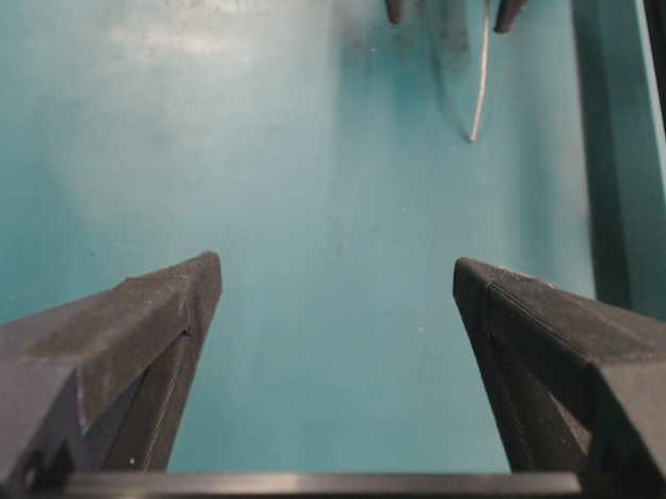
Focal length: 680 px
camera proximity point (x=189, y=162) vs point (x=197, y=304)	point (x=197, y=304)
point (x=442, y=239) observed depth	271 mm
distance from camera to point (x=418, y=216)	275 mm
